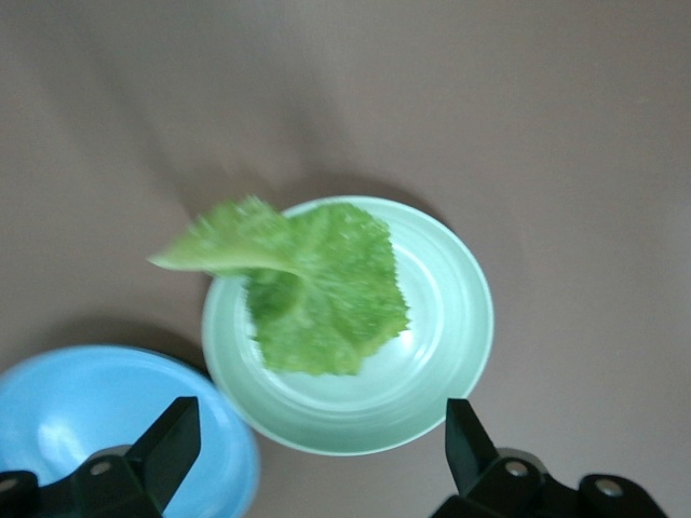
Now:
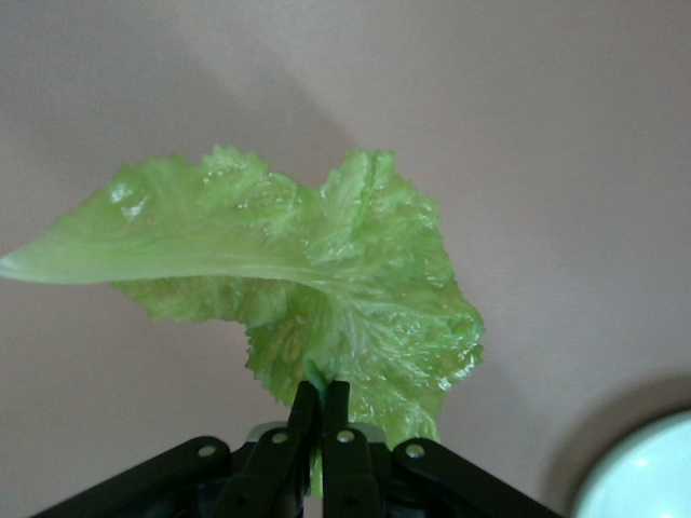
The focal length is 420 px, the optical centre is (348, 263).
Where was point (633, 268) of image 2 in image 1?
[326, 27]
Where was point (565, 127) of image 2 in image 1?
out of view
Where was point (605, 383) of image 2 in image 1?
[289, 159]
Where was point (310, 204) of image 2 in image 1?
moved
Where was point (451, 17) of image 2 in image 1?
out of view
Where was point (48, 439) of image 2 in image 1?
out of view
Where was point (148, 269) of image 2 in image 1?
moved
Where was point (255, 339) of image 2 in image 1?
moved
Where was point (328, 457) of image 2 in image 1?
on the gripper
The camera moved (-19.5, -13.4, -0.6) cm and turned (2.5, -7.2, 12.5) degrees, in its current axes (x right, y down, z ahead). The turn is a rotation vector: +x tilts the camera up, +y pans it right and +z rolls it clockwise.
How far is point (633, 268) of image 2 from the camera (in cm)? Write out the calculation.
Same point in image 1: (326, 27)
Lens distortion: small
Without the rotation = (326, 27) rotated by (-2.5, 7.2, -12.5) degrees = (331, 56)
Parallax in x = 331 − 633 = -302 px
Pixels from centre = 331 − 348 = -17 px
Depth = (focal length × move right − pixels from centre × move ahead) ÷ parallax = (420 × (-19.5) − (-17) × (-0.6)) ÷ (-302) = (-8190 − 10.2) ÷ (-302) = -8200.2 ÷ (-302) = 27.2 cm
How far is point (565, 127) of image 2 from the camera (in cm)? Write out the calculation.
Same point in image 1: out of view, so can't triangulate
Estimated depth ≈ 24.6 cm
